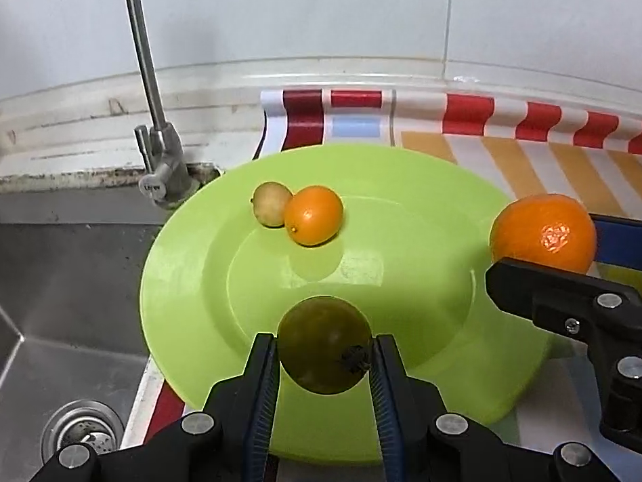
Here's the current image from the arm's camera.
(1) If I want to set a napkin beside the small orange seen at (544, 228) on the side away from the dark green fruit seen at (322, 337), which side of the small orange seen at (544, 228) is that in the image, left or right?
Solution: right
(2) To get the dark green fruit seen at (322, 337) sliding toward the small orange seen at (544, 228), which side of it do I hit, right or left, camera view?
Solution: left
(3) If the picture were mirrored top-to-bottom, would the small orange seen at (544, 228) then sit nearer the top edge than the dark green fruit seen at (322, 337)?
Solution: no
